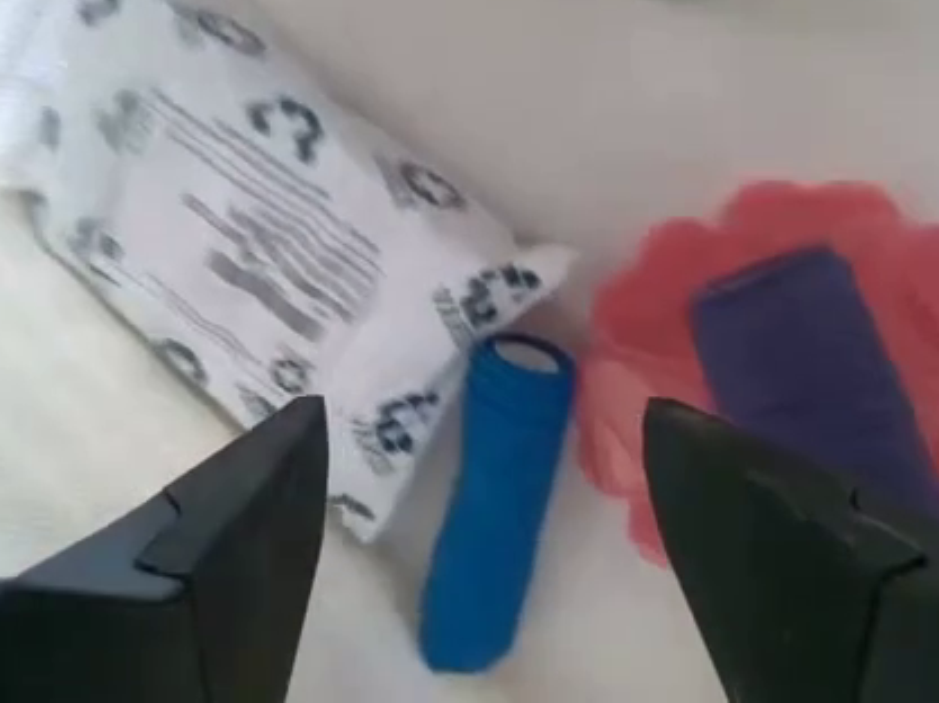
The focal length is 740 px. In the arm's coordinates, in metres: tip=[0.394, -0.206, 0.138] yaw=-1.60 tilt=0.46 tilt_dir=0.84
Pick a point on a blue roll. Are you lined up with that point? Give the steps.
Blue roll: pixel (516, 395)
Where the gripper would land: (599, 337)
Gap right in the picture ≈ -0.022 m
Gap up in the picture ≈ -0.017 m
Picture right, in the arm's axes = (cos(yaw), sin(yaw)) = (cos(-1.60), sin(-1.60)) = (-0.029, -1.000)
Picture up, in the arm's axes = (-sin(yaw), cos(yaw)) = (1.000, -0.029)
Move = gap right × picture right + gap up × picture up = -0.022 × (-0.029, -1.000) + (-0.017) × (1.000, -0.029) = (-0.016, 0.022) m
Target = tip + move = (0.394, -0.206) + (-0.016, 0.022) = (0.378, -0.184) m
Length of the move = √((-0.016)² + 0.022²) = 0.027 m
Lined up (within 0.02 m)? 0.027 ≥ 0.02, so no
